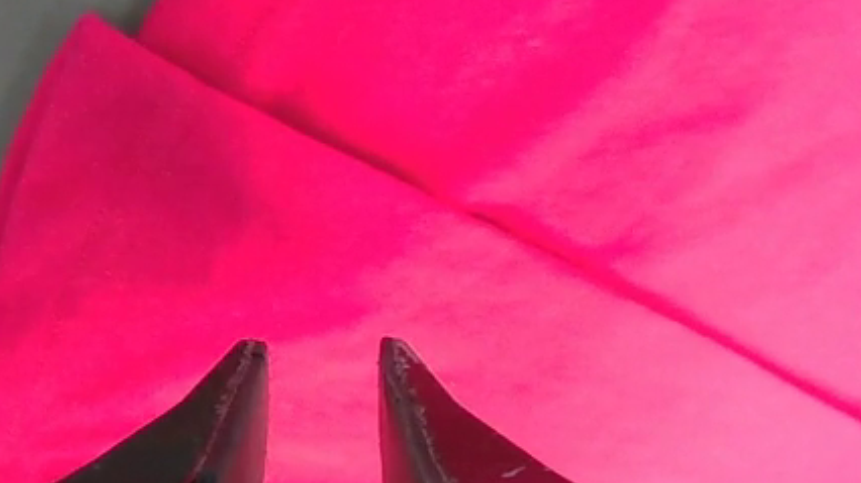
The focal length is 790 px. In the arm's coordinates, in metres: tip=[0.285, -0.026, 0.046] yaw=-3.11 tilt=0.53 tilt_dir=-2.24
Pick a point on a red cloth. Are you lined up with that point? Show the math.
Red cloth: pixel (568, 75)
Going straight down, the gripper lands at: (273, 287)
Gap right in the image ≈ 0.066 m
Gap up in the image ≈ 0.042 m
Image right, in the arm's axes = (cos(yaw), sin(yaw)) = (cos(-3.11), sin(-3.11)) = (-1.000, -0.032)
Image up, in the arm's axes = (-sin(yaw), cos(yaw)) = (0.032, -1.000)
Move = gap right × image right + gap up × image up = 0.066 × (-1.000, -0.032) + 0.042 × (0.032, -1.000) = (-0.065, -0.044) m
Goal = tip + move = (0.285, -0.026) + (-0.065, -0.044) = (0.220, -0.070) m
Length of the move = √((-0.065)² + (-0.044)²) = 0.078 m
Lined up (within 0.02 m)? 0.078 ≥ 0.02, so no
